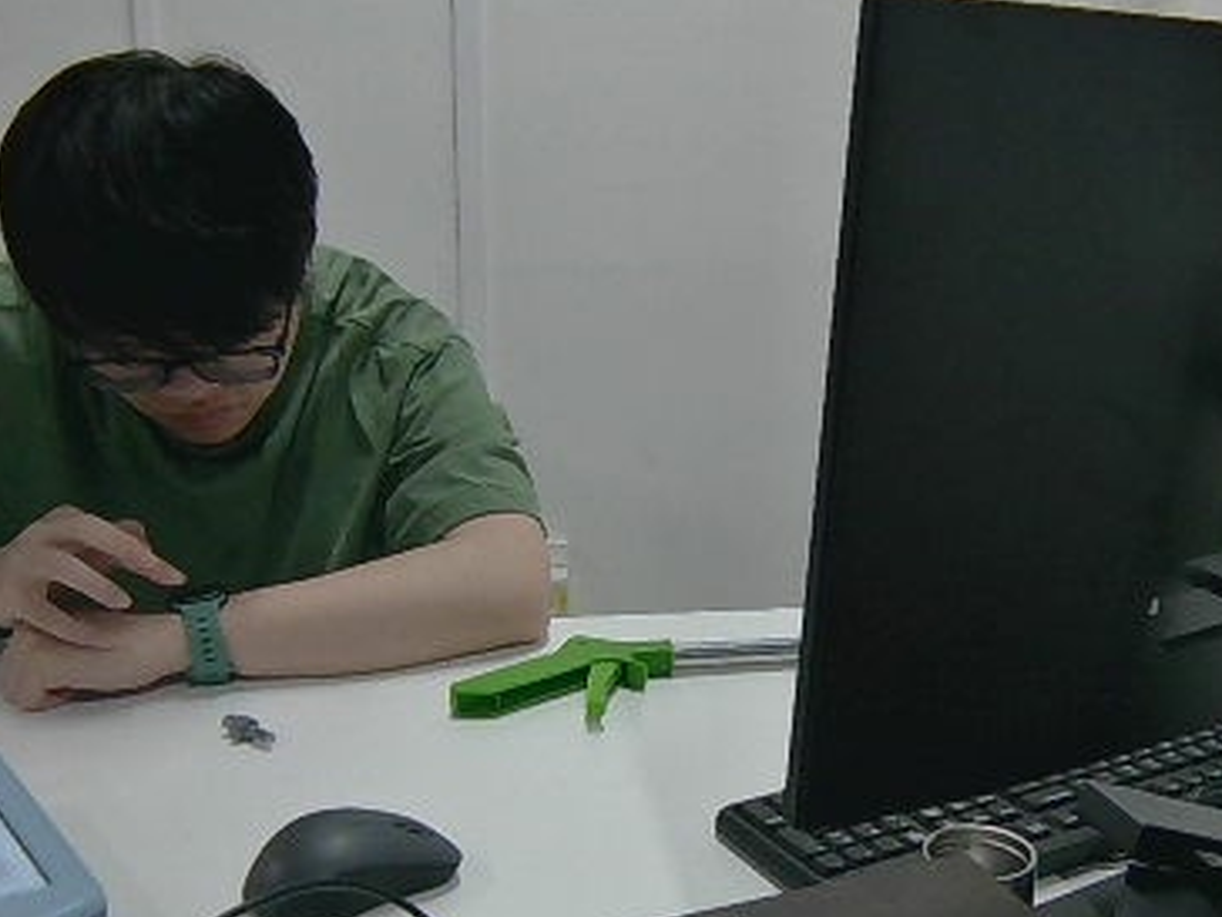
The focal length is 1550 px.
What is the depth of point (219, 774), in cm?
93.2
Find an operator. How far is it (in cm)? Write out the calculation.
Location: (166, 421)
Opposite edges: (95, 58), (164, 682)
Span in pixels = sqrt((164 - 95)**2 + (682 - 58)**2) = 628 px
Real span ~ 40.8 cm
Depth = focal length * real span / span in pixels = 1550 * 40.8 / 628 = 100.7 cm
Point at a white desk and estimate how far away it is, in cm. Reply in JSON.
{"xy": [538, 824], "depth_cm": 89.1}
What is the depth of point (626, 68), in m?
2.272
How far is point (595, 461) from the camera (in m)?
2.437
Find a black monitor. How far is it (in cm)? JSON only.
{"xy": [1173, 421], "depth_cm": 64.6}
